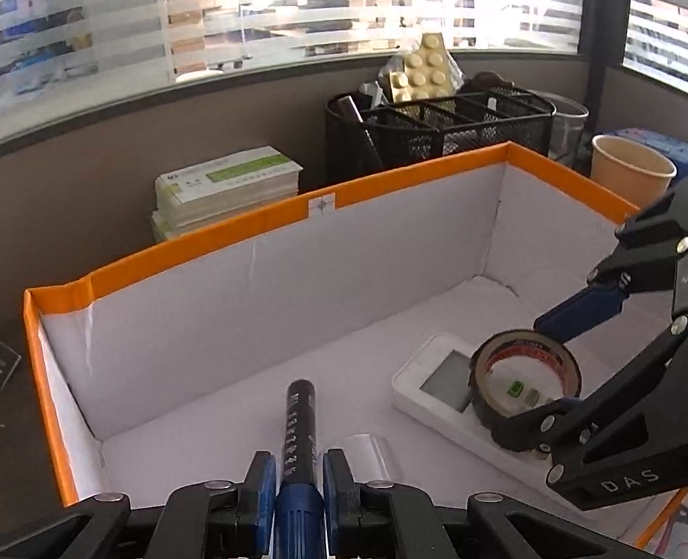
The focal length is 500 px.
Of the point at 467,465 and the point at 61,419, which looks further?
the point at 467,465

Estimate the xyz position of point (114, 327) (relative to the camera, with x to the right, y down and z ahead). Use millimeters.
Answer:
(-100, 19, 203)

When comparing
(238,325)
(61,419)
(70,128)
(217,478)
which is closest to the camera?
(61,419)

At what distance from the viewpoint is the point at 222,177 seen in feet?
1.090

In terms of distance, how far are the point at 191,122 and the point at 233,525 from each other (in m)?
0.303

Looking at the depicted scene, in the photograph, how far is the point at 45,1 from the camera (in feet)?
0.771

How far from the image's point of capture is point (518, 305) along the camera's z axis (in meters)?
0.326

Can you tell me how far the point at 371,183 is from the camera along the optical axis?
0.815ft

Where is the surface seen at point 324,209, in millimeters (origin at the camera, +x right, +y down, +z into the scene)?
(-9, -34, 239)

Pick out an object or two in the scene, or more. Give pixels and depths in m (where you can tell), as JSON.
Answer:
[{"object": "paper cup", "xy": [632, 166]}, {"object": "black mesh organizer", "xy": [437, 126]}, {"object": "orange-rimmed white box", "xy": [196, 230]}, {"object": "blue cap", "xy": [301, 543], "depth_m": 0.095}, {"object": "tape", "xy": [528, 379], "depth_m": 0.239}, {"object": "remote", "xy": [437, 382], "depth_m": 0.248}]

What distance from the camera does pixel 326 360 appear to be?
0.284 m

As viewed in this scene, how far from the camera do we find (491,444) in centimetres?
21.8

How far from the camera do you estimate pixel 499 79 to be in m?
0.426

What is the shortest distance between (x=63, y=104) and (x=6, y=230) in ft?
0.306

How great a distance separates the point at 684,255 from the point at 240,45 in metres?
0.306

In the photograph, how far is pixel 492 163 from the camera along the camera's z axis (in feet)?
0.960

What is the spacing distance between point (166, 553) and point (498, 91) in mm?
456

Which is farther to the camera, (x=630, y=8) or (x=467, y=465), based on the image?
(x=630, y=8)
